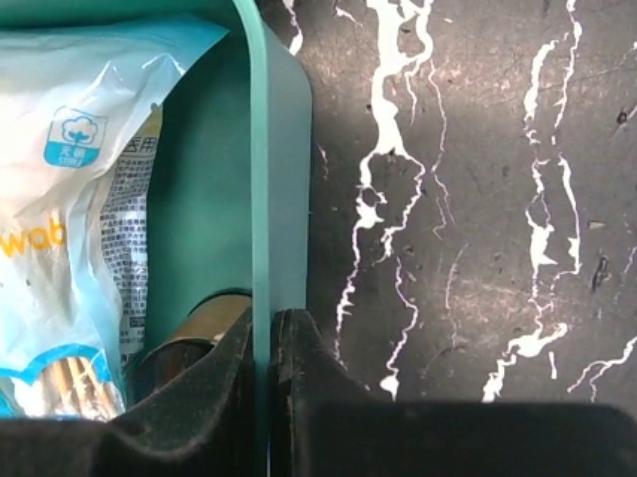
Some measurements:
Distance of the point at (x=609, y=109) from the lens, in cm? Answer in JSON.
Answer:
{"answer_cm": 21.1}
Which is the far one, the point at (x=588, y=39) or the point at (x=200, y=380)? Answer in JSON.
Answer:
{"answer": "point at (x=588, y=39)"}
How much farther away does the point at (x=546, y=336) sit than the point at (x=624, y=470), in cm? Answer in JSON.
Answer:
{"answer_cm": 19.5}
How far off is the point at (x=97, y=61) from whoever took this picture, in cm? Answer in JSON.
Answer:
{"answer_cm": 14.7}
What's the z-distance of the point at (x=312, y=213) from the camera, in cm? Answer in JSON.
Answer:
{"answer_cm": 22.6}
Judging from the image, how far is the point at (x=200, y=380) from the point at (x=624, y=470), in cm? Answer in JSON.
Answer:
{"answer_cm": 7.0}
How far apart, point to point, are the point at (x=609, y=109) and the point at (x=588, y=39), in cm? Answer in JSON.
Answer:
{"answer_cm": 2.6}
